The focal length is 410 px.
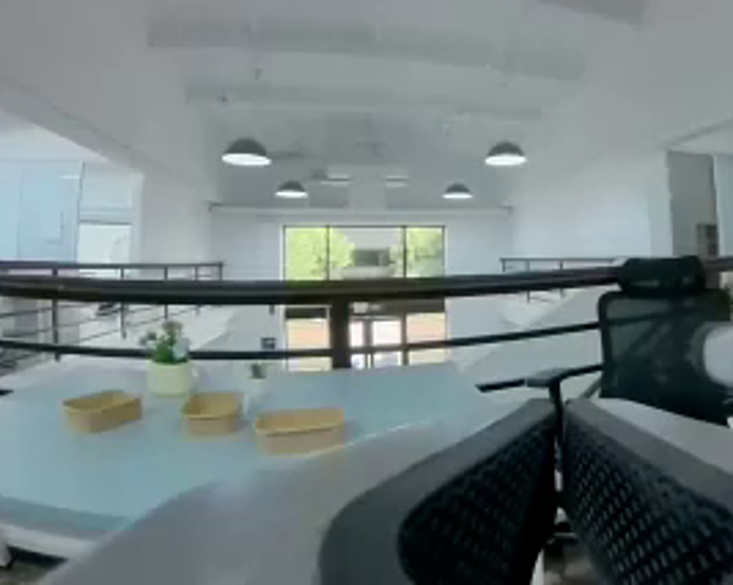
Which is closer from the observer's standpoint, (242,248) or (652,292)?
(652,292)

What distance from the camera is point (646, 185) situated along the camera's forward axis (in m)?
3.923

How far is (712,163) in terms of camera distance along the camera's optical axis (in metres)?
3.776

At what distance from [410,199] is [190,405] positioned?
6.025 meters

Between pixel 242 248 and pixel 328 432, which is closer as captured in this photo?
pixel 328 432

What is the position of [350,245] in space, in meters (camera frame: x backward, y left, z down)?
(-6.987, 0.276, -0.740)

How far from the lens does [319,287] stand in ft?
4.736

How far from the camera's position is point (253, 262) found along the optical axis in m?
7.355

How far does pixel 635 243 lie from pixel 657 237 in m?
0.370

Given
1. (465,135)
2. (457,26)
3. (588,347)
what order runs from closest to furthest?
(588,347) → (457,26) → (465,135)

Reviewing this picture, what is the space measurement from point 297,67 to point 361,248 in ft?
9.718

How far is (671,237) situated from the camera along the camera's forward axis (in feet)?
12.296

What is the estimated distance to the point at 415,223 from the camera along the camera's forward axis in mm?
6674

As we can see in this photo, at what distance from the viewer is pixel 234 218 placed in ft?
23.614

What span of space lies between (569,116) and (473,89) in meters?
1.413

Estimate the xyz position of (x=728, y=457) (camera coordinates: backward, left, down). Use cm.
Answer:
(-6.0, -6.5, 3.7)

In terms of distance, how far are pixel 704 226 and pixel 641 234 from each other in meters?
1.423

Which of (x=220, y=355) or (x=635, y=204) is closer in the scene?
(x=220, y=355)

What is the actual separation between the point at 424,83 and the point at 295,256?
339.8 centimetres

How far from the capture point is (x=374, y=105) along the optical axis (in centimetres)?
572.9

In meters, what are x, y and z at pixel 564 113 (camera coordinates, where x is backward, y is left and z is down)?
(-4.899, -2.600, -2.447)

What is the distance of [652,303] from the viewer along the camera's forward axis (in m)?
1.290

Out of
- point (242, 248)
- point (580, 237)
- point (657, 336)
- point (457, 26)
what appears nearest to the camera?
point (657, 336)
